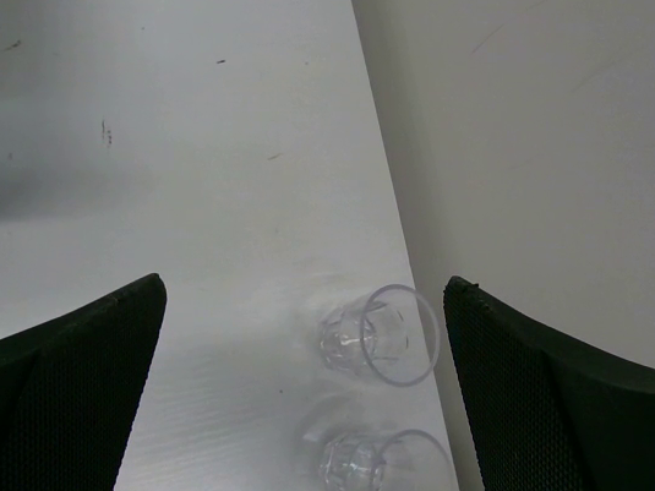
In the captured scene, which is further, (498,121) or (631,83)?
(498,121)

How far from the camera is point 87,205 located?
294mm

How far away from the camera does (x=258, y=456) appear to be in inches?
12.33

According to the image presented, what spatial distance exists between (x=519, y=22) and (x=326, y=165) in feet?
0.578

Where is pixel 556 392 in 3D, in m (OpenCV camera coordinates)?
(0.038, 0.024, 0.080)

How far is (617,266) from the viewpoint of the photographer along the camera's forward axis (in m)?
0.298

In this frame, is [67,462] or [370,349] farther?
[370,349]

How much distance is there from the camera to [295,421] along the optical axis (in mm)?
331

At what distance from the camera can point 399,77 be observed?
1.434 feet

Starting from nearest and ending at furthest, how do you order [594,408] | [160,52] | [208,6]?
[594,408] < [160,52] < [208,6]

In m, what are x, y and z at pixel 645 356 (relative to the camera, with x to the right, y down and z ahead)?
(0.191, 0.067, 0.290)

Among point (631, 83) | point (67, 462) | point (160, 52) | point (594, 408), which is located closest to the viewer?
point (594, 408)

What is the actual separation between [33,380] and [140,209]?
24.2 centimetres

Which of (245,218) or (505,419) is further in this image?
(245,218)

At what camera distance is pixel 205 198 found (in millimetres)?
333

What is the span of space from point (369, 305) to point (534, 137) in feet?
0.564

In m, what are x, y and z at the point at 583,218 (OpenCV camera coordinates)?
(0.167, -0.018, 0.312)

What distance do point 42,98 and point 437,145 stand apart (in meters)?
0.298

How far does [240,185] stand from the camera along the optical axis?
0.349m

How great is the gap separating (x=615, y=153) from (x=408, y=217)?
17.6 centimetres

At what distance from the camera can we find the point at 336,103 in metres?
0.411

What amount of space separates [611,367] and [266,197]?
297 mm

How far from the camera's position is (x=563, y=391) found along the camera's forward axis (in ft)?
0.254
